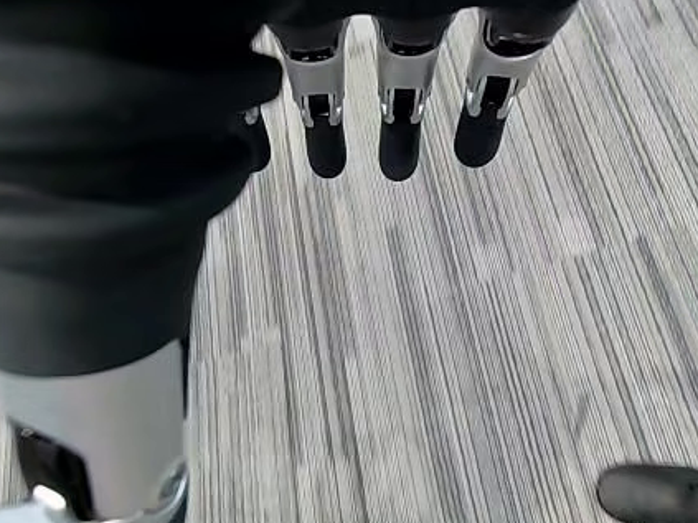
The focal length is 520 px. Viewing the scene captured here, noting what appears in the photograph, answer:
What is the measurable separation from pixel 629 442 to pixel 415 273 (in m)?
0.31

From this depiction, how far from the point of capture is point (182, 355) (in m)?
0.07

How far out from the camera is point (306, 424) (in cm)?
68.7

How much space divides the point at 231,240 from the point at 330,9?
0.78 metres

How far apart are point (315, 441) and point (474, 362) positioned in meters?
0.23

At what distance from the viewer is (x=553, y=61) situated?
70.7 cm

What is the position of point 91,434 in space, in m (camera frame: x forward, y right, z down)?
(0.085, -0.043, 0.029)

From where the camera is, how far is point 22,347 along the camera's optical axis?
54 mm

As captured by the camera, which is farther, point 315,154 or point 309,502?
point 309,502

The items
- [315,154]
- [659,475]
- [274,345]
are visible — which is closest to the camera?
[315,154]

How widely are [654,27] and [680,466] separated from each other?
20.86 inches

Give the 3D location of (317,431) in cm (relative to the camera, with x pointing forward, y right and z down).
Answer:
(67.7, -4.2, 22.7)

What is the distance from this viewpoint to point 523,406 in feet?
1.96

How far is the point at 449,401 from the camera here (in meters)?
0.63

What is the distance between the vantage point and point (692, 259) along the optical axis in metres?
0.59

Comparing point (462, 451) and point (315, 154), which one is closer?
point (315, 154)

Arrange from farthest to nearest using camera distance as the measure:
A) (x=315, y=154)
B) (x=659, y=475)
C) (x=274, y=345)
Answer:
(x=274, y=345)
(x=659, y=475)
(x=315, y=154)

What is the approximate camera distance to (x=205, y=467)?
0.73 metres

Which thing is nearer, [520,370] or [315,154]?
[315,154]

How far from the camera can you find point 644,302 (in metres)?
0.59

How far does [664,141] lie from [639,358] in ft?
0.86

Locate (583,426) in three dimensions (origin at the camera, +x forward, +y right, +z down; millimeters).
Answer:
(570, 260, 184)

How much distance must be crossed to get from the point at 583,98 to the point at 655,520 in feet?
1.64
